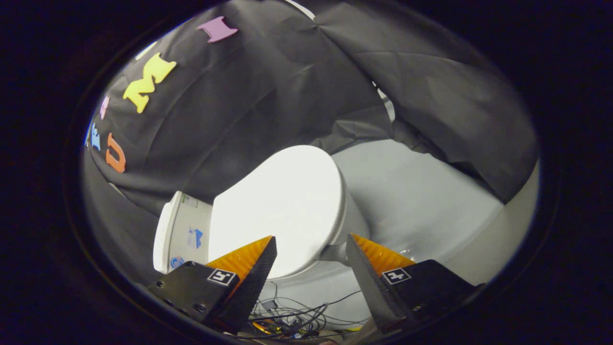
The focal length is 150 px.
<question>Which is nearer to the camera, would you say: the spot at (339, 68) or the pale grey floor @ (421, 201)?</question>
<answer>The pale grey floor @ (421, 201)</answer>
<question>Distance of the spot at (223, 130) from the lens? Report lengths in cm.</question>
<answer>About 78.2 cm</answer>
<question>How far does the camera sit from the spot at (351, 92)? Report lengths in cm.</question>
<answer>About 69.8 cm</answer>
<question>What depth does the camera see the spot at (253, 127) at? Report lengths in cm.</question>
<answer>About 85.6 cm</answer>
